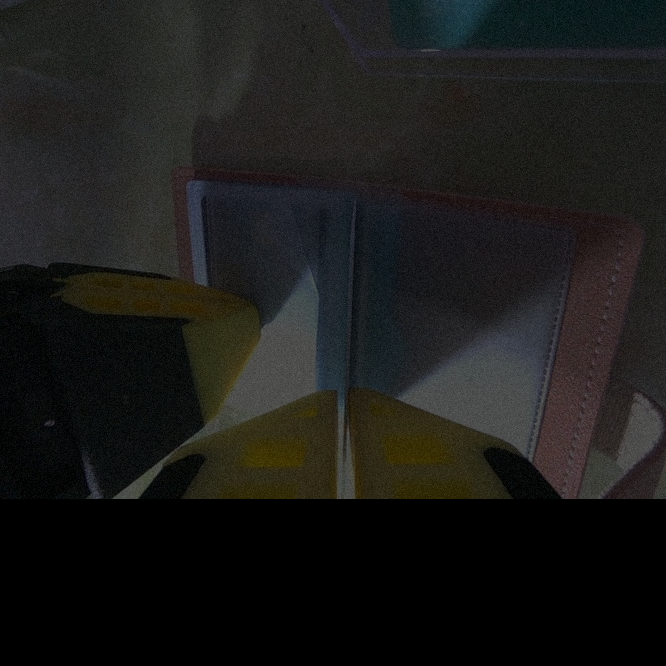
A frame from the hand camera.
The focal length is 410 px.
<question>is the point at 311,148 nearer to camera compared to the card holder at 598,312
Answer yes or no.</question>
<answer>no</answer>
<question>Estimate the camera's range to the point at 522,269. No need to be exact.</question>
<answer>11 centimetres</answer>
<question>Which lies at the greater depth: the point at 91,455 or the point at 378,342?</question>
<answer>the point at 378,342</answer>
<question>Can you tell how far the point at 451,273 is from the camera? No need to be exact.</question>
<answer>12 centimetres</answer>
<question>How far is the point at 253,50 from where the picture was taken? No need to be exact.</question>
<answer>14 centimetres</answer>
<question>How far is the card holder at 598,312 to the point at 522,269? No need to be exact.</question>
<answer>2 centimetres</answer>
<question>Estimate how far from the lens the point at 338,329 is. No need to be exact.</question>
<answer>14 centimetres</answer>
